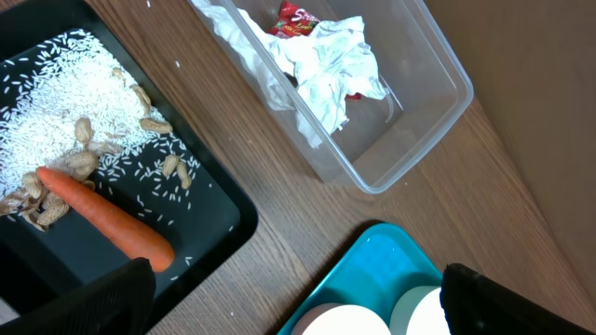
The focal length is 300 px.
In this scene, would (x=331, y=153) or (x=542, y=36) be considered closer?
(x=331, y=153)

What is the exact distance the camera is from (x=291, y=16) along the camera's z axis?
32.0 centimetres

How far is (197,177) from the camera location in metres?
0.313

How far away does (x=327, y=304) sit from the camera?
0.335 m

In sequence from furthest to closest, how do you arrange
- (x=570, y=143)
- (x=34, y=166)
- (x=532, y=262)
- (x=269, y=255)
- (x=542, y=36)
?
(x=532, y=262) → (x=570, y=143) → (x=542, y=36) → (x=269, y=255) → (x=34, y=166)

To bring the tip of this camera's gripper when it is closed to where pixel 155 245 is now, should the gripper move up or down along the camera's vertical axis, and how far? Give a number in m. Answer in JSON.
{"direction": "down", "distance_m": 0.035}

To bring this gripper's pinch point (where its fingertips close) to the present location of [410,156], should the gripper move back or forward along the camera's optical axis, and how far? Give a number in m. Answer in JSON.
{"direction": "forward", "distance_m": 0.200}

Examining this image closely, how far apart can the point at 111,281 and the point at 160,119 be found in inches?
10.15

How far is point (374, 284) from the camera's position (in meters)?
0.380

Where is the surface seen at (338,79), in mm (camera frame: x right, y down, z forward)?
(44, -101, 342)

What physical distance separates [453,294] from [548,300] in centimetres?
57.6

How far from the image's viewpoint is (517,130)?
460 mm

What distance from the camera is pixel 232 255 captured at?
321 millimetres

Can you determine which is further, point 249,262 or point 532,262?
point 532,262

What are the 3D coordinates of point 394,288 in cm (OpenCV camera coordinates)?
(12.3, 15.5, 39.0)

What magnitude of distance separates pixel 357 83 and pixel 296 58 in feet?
0.251

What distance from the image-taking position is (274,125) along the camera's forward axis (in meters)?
0.351

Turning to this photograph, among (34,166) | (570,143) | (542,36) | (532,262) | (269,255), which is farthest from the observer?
(532,262)

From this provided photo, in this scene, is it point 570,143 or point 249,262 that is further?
point 570,143

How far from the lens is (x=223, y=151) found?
32.8cm

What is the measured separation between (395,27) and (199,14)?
0.731ft

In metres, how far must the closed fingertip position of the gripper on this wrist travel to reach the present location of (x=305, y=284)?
0.272

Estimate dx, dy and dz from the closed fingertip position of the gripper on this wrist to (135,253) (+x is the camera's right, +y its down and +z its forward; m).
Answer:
(-0.144, 0.041, 0.170)

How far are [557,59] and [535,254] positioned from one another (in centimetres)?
31.2

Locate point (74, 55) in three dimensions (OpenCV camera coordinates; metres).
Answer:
(-0.213, -0.107, 0.282)

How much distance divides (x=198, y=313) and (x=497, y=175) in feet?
1.553

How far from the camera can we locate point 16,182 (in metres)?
0.257
